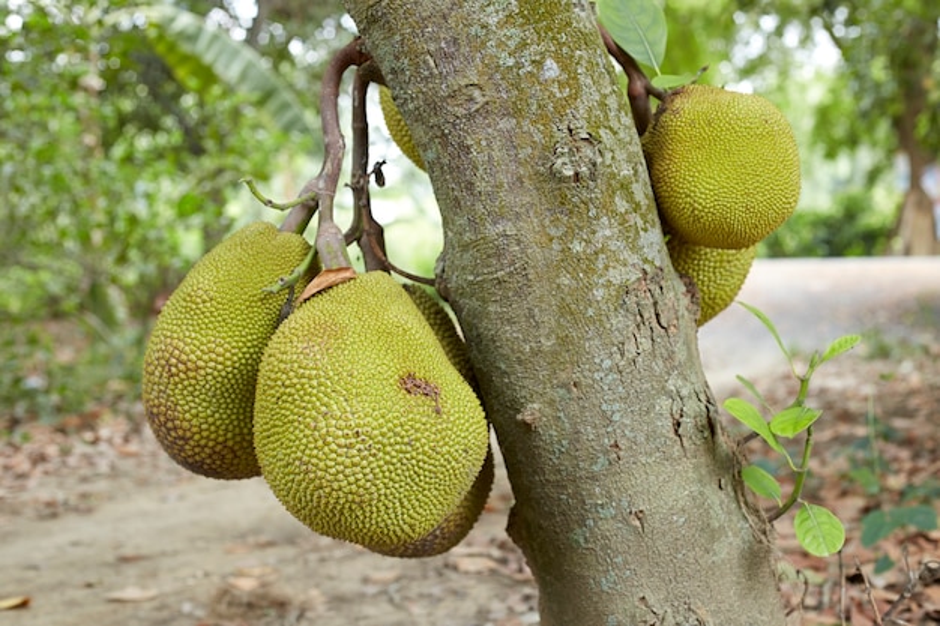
Longest dimension, the green leaf at (895, 521) vs the small plant at tree base: which is greater?
Answer: the small plant at tree base
Ignore everything else; how wide is the jackfruit at (365, 416) (m)?
Answer: 0.31 meters
The green leaf at (895, 521) vs the jackfruit at (365, 416), which is nearer the lens?
Answer: the jackfruit
